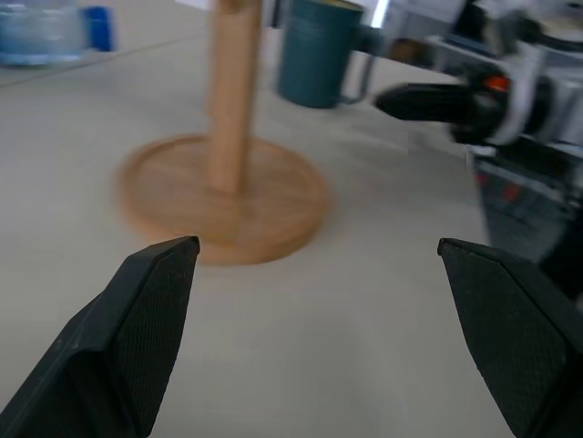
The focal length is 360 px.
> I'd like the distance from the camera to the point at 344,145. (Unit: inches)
13.3
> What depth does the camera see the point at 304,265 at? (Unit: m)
0.202
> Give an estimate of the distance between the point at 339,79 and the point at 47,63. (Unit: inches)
11.3
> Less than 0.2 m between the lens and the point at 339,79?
No.
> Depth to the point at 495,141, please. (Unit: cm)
30.4
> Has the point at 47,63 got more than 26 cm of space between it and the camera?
Yes.
